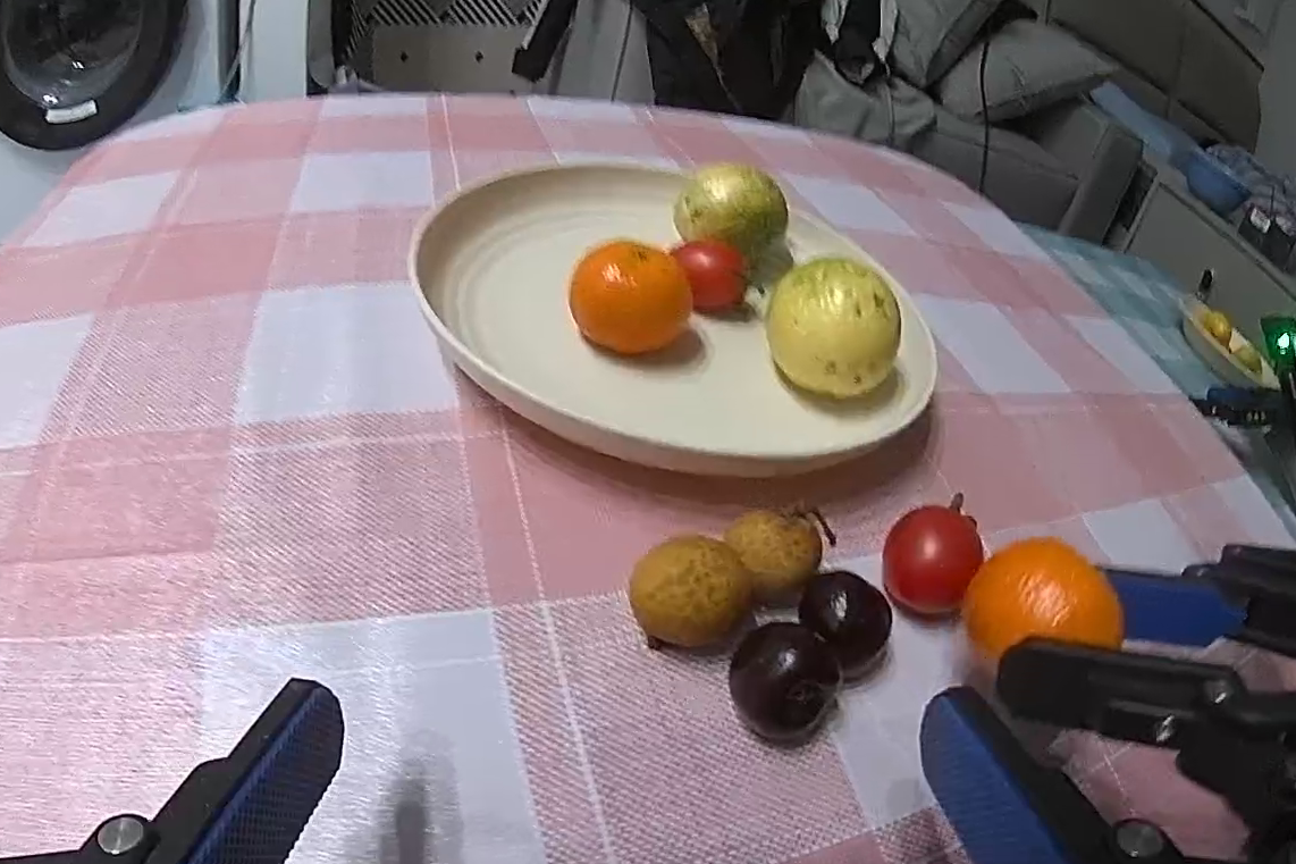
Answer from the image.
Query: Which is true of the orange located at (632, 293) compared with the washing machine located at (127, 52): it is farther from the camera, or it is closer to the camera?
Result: Closer
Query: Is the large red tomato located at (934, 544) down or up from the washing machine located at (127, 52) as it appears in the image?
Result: Down
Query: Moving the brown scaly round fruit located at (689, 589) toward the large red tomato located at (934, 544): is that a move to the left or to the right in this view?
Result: Right
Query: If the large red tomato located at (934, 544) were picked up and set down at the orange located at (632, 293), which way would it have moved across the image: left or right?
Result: Left
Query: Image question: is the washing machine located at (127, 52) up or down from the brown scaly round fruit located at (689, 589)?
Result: Up
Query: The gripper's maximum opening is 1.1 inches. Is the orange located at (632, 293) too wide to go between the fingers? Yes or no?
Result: Yes
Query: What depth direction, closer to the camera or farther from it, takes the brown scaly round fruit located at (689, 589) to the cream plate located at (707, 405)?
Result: Farther
